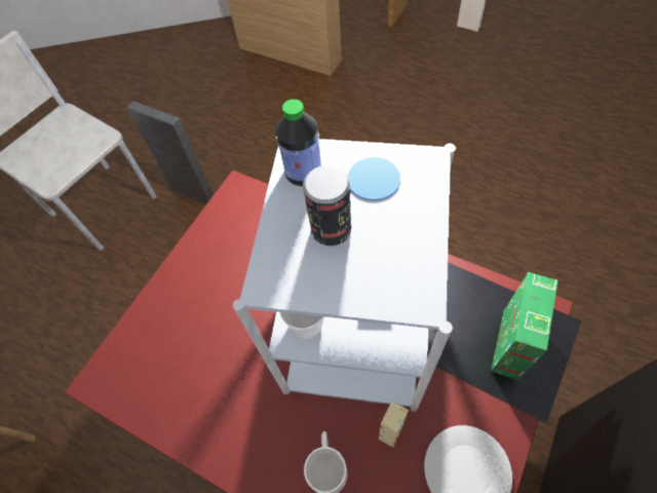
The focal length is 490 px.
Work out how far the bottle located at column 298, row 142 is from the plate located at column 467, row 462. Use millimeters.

788

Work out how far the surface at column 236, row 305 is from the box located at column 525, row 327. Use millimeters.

600

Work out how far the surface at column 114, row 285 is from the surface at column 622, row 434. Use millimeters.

2120

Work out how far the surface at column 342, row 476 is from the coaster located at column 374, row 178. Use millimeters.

663

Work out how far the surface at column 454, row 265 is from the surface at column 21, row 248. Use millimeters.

2248

